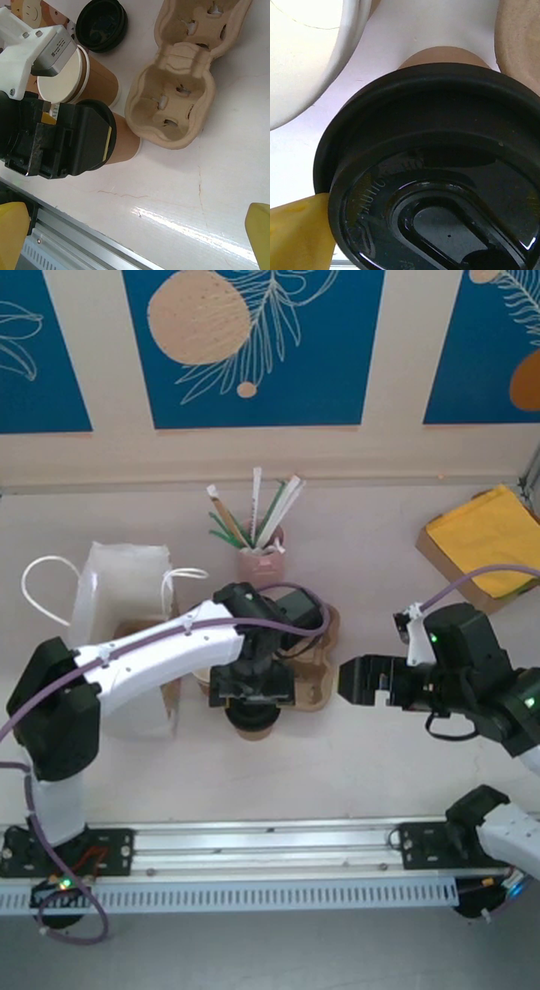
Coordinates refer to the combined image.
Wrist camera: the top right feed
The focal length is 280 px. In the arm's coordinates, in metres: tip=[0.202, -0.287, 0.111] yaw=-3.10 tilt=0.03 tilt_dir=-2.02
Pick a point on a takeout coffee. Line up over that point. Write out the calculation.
Takeout coffee: pixel (446, 126)
Where the gripper would land: (443, 207)
Offset right in the image ≈ 0.001 m
Offset up in the image ≈ 0.037 m
Image right, in the arm's axes = (cos(yaw), sin(yaw)) = (cos(-3.10), sin(-3.10)) = (-0.999, -0.042)
Image up, in the arm's axes = (-sin(yaw), cos(yaw)) = (0.042, -0.999)
Move = offset right × image right + offset up × image up = 0.001 × (-0.999, -0.042) + 0.037 × (0.042, -0.999) = (0.001, -0.037) m
Target = tip + move = (0.202, -0.287) + (0.001, -0.037) = (0.203, -0.324) m
Length of the move = √(0.001² + (-0.037)²) = 0.037 m
Already lined up (within 0.02 m)? 0.037 ≥ 0.02, so no
